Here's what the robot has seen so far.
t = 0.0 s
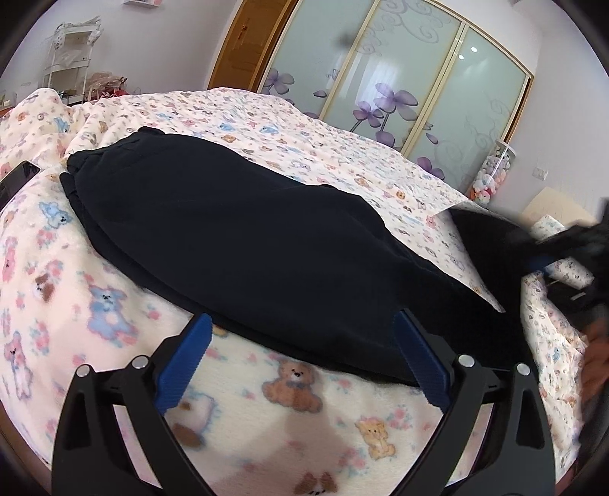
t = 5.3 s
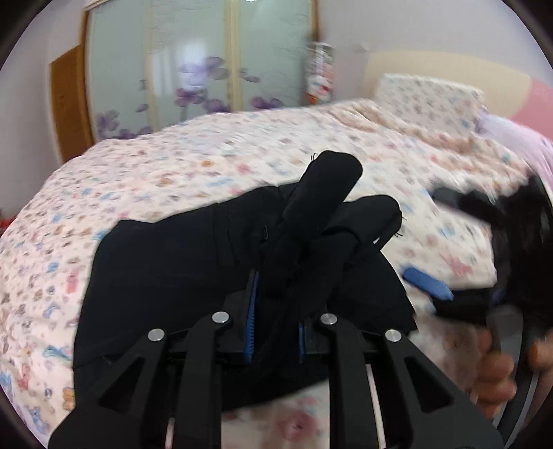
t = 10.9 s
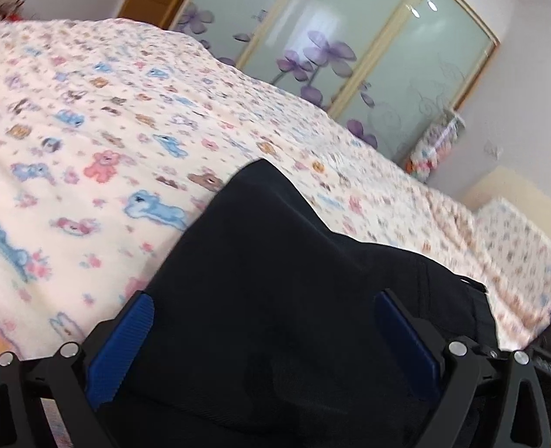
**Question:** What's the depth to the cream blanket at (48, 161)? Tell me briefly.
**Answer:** Depth: 6.3 in.

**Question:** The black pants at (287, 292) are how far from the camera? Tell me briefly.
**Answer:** Around 6.9 in.

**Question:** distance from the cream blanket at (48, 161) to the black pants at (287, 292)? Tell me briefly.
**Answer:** Straight line: 8.8 in.

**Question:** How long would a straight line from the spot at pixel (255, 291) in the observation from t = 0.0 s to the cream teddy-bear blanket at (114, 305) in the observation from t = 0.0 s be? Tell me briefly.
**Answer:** Straight line: 3.8 in.

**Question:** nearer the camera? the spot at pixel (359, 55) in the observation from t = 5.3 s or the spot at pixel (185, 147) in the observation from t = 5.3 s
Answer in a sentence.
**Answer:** It looks like the spot at pixel (185, 147) in the observation from t = 5.3 s is nearer.

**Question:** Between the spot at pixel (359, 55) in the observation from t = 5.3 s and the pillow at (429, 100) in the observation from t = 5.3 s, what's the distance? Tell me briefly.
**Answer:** 39.2 in or so.

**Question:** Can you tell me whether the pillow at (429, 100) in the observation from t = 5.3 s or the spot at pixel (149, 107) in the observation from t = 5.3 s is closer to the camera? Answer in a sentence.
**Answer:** I'd say the pillow at (429, 100) in the observation from t = 5.3 s.

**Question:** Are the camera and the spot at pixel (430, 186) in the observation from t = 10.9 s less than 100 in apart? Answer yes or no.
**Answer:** Yes.

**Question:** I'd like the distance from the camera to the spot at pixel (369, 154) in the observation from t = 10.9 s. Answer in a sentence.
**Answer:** I'd say 41.8 in.

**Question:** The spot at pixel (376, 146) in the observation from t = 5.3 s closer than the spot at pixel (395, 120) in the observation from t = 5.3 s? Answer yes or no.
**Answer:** Yes.

